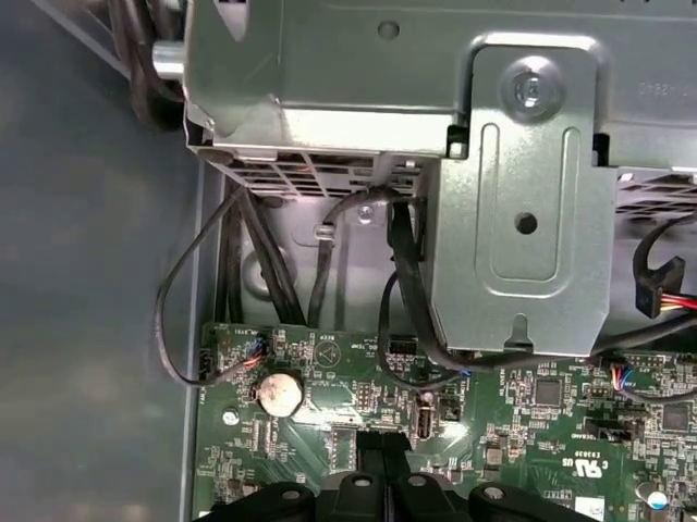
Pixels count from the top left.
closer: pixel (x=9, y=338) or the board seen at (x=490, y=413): pixel (x=9, y=338)
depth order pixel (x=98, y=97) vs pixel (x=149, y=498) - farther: pixel (x=149, y=498)
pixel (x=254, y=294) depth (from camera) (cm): 22
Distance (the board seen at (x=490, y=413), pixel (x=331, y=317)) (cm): 9
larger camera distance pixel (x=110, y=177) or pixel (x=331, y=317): pixel (x=331, y=317)
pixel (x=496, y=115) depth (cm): 12
